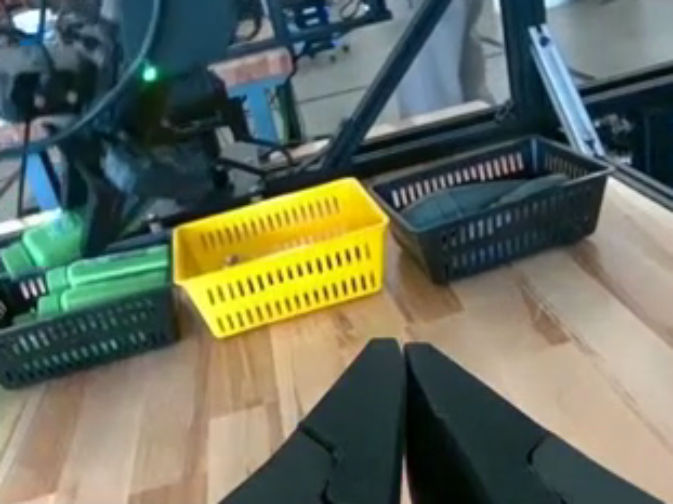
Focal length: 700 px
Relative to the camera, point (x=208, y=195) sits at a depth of 28.8 in.
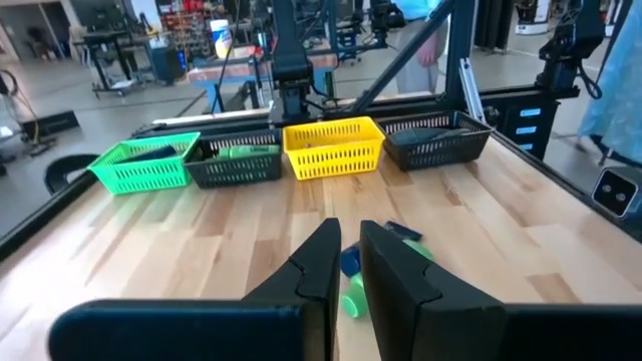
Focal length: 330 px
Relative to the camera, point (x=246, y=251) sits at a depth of 14.9 in.
